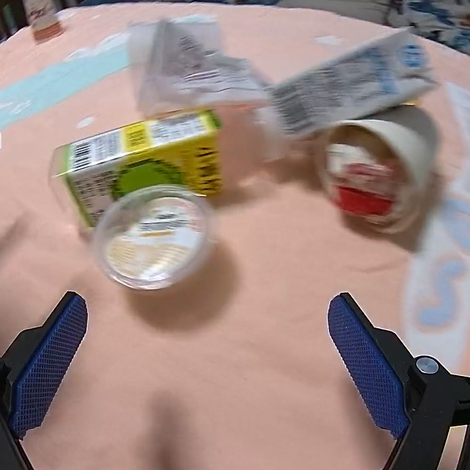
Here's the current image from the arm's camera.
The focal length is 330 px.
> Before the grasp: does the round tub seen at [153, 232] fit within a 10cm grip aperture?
yes
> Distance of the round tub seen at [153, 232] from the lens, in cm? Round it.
18cm
